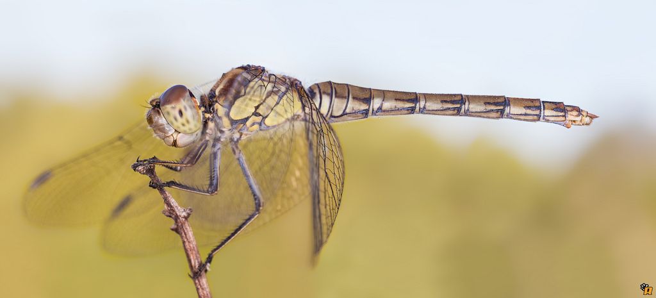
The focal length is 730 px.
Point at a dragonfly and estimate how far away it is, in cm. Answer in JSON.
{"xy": [239, 156], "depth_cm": 6.5}
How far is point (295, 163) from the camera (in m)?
0.067
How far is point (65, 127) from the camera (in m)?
0.081
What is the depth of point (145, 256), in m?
0.067
